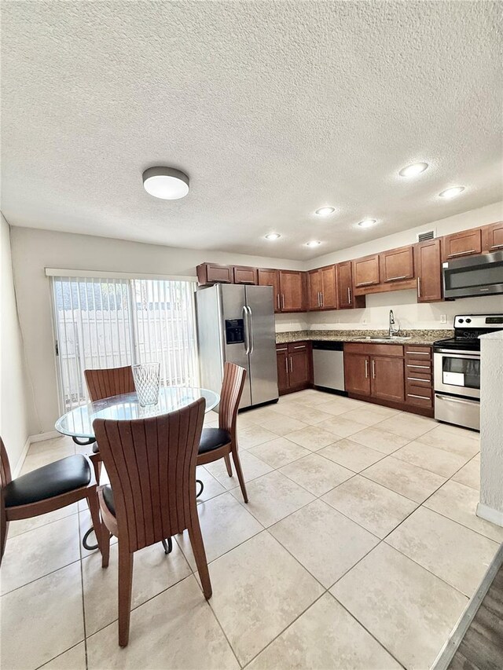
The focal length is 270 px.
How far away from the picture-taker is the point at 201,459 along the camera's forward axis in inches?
69.2

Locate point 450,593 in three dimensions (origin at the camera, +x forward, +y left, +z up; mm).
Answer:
(1239, -920, -1194)

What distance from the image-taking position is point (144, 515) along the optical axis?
3.78 feet

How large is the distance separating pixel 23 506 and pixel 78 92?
2055 millimetres

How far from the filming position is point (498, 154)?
2062 mm

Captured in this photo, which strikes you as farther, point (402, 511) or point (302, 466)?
point (302, 466)

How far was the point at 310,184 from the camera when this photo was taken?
2416 mm

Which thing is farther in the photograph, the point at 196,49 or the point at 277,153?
the point at 277,153

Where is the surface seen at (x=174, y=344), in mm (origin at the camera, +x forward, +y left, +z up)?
(4082, 1178, -144)

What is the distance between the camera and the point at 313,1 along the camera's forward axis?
1.01 m

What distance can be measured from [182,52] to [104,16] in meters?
0.30

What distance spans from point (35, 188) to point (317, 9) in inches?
93.9

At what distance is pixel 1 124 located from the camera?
1.52 m

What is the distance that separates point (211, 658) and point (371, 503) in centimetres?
128

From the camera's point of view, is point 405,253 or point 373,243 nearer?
point 405,253

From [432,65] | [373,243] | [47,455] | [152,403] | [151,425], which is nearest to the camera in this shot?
[151,425]

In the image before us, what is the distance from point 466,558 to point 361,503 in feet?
1.90

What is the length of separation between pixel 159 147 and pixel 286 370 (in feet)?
11.8

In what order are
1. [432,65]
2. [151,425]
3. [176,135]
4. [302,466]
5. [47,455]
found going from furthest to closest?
1. [47,455]
2. [302,466]
3. [176,135]
4. [432,65]
5. [151,425]

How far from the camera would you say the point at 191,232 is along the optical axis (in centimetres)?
348

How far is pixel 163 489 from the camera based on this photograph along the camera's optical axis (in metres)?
1.17

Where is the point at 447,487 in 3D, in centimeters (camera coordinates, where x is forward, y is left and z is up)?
(198, -145, -113)

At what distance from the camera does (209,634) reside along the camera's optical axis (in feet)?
3.69
